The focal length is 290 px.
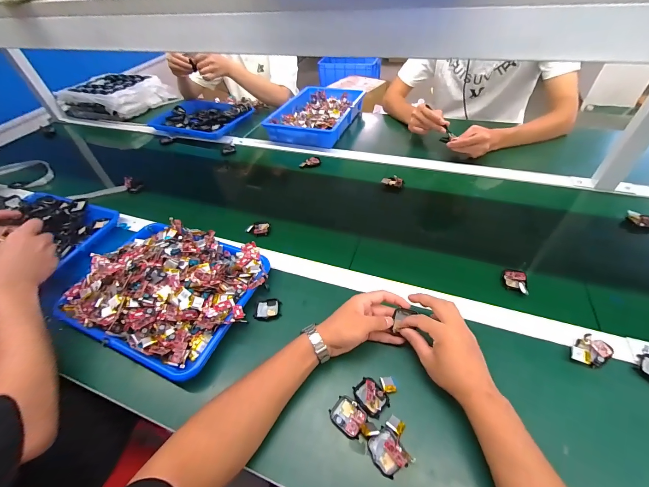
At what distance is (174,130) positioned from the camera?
96.4 centimetres

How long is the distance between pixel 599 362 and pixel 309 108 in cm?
94.9

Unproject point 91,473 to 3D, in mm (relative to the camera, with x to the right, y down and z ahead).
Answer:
(-378, 372, 467)

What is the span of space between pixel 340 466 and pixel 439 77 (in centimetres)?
107.5

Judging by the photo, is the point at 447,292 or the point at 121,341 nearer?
the point at 121,341

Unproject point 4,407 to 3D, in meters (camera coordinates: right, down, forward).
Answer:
(-0.382, 0.196, 0.345)

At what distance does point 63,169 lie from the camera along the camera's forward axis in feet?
3.369

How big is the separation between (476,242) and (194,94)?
4.217ft

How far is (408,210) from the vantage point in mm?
1279

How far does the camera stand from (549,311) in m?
0.468

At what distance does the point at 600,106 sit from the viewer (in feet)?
6.427

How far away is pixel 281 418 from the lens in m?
0.383

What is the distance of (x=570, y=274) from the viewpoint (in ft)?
2.480

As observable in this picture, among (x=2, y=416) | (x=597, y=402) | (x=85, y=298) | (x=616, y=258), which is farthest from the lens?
(x=616, y=258)

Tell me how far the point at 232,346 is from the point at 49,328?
0.276 metres

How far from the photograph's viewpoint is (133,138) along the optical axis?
113.4 centimetres

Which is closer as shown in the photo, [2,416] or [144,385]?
[2,416]

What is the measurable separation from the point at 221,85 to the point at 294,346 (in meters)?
1.319

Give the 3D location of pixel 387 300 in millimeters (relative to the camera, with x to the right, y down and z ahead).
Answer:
(96, 87, 438)

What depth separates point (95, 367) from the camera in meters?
0.441

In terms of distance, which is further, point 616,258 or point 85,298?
point 616,258

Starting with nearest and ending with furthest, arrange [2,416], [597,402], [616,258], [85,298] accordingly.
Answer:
1. [2,416]
2. [597,402]
3. [85,298]
4. [616,258]

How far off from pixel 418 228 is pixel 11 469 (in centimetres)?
129.1
